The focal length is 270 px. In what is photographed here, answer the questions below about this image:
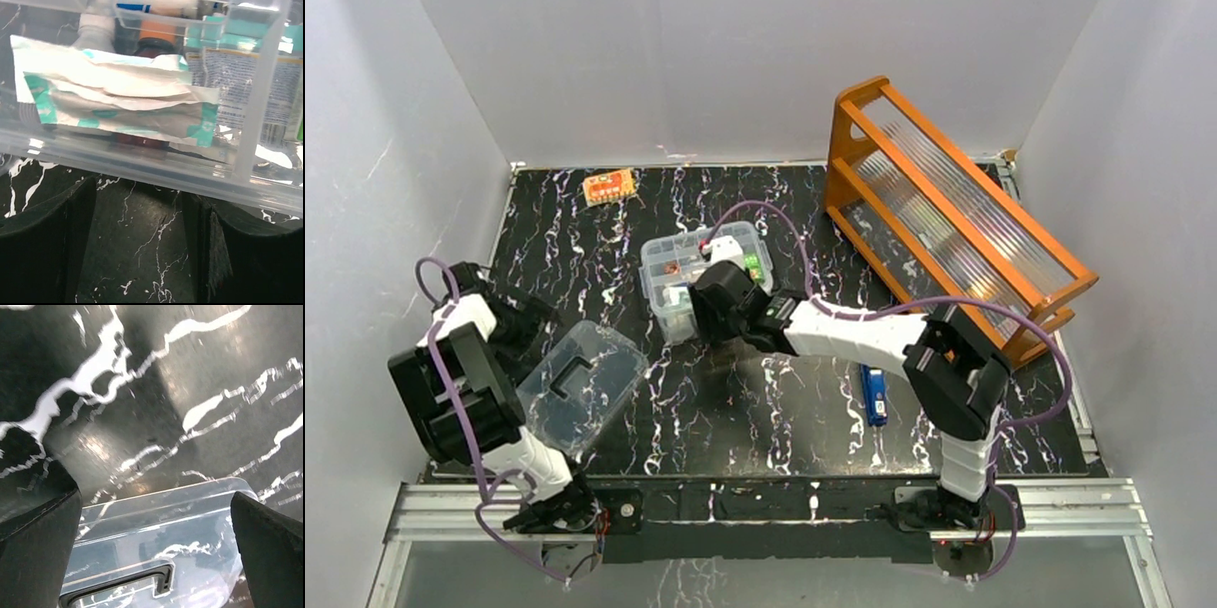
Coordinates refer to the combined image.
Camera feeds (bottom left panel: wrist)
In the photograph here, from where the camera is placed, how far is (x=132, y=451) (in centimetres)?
14.5

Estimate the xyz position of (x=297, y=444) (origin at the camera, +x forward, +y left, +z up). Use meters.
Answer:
(0.186, -0.104, 0.009)

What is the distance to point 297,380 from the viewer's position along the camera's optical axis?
0.500ft

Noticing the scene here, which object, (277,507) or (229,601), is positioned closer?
(277,507)

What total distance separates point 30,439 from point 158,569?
0.385ft

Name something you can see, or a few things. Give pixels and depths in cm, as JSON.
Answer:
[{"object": "lid", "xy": [175, 530], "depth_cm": 19.9}]

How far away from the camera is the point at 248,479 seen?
0.629 ft

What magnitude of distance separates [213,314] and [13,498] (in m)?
0.132

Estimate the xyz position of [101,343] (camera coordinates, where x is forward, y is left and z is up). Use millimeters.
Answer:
(109, 21, 46)

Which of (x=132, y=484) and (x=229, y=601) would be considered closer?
(x=132, y=484)

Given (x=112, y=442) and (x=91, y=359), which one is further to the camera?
(x=112, y=442)

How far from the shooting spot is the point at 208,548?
0.230m

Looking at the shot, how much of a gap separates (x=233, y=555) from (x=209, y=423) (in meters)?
0.161

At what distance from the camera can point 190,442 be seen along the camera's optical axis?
0.154 meters

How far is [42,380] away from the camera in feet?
0.359

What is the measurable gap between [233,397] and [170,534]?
11.1 cm

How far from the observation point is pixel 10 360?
0.102 m

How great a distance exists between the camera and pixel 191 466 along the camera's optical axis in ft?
0.543
